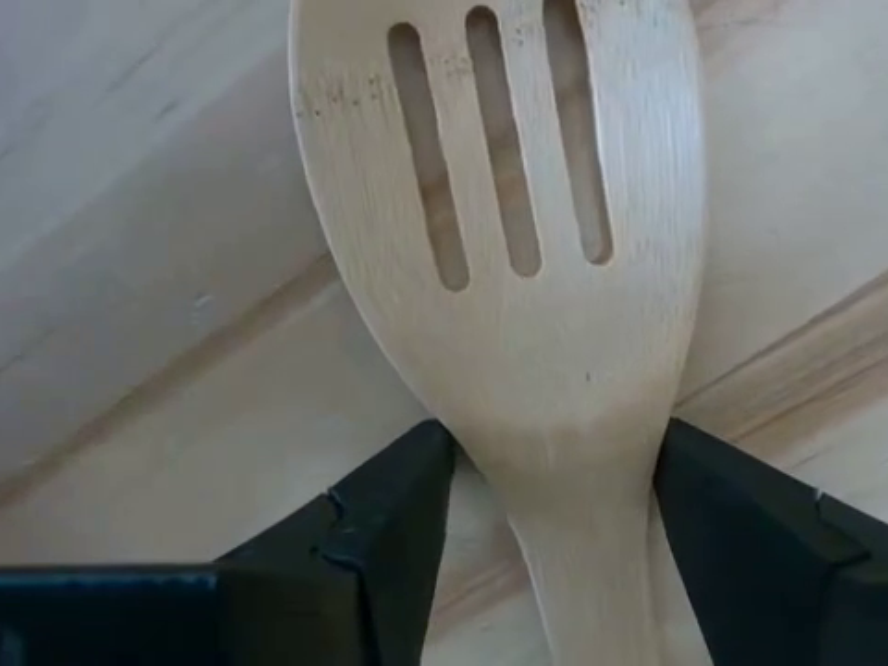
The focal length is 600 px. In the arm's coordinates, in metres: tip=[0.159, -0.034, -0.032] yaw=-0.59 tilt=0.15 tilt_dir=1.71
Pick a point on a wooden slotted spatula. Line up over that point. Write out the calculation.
Wooden slotted spatula: pixel (513, 243)
Going straight down, the gripper lands at: (554, 443)
Error right in the image ≈ -0.008 m
Error up in the image ≈ 0.037 m
Image right, in the arm's axes = (cos(yaw), sin(yaw)) = (cos(-0.59), sin(-0.59)) = (0.831, -0.556)
Image up, in the arm's axes = (-sin(yaw), cos(yaw)) = (0.556, 0.831)
Move = error right × image right + error up × image up = -0.008 × (0.831, -0.556) + 0.037 × (0.556, 0.831) = (0.014, 0.035) m
New position = tip + move = (0.159, -0.034) + (0.014, 0.035) = (0.173, 0.001) m
Length of the move = √(0.014² + 0.035²) = 0.038 m
Lined up already (within 0.02 m)? 0.038 ≥ 0.02, so no
